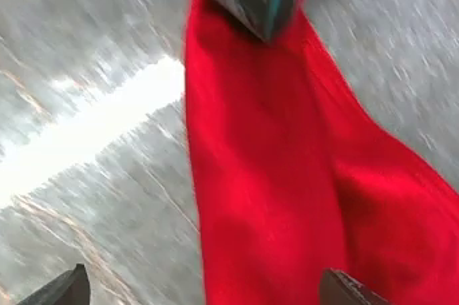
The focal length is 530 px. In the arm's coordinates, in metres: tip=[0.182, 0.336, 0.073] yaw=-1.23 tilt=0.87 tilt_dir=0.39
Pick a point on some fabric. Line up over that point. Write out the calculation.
Fabric: pixel (307, 189)
Going straight down, the gripper lands at: (211, 264)
Gap right in the image ≈ 0.035 m
Gap up in the image ≈ 0.028 m
Image right, in the arm's axes = (cos(yaw), sin(yaw)) = (cos(-1.23), sin(-1.23)) = (0.334, -0.942)
Image up, in the arm's axes = (-sin(yaw), cos(yaw)) = (0.942, 0.334)
Move = gap right × image right + gap up × image up = 0.035 × (0.334, -0.942) + 0.028 × (0.942, 0.334) = (0.038, -0.024) m
Target = tip + move = (0.182, 0.336) + (0.038, -0.024) = (0.220, 0.312) m
Length of the move = √(0.038² + (-0.024)²) = 0.045 m
Already lined up (within 0.02 m)? 0.045 ≥ 0.02, so no
